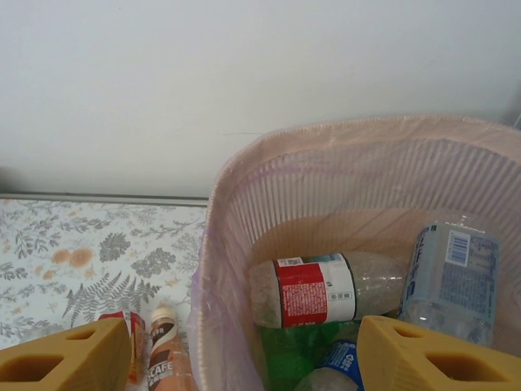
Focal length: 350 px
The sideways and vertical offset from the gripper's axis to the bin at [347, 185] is 0.098m to the right and 0.051m down.
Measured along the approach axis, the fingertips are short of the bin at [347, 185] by 0.230m.
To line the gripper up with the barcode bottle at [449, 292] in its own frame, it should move 0.148m to the right and 0.089m down.
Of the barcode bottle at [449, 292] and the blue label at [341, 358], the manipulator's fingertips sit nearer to the barcode bottle.
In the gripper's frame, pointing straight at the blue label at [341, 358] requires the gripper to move down.
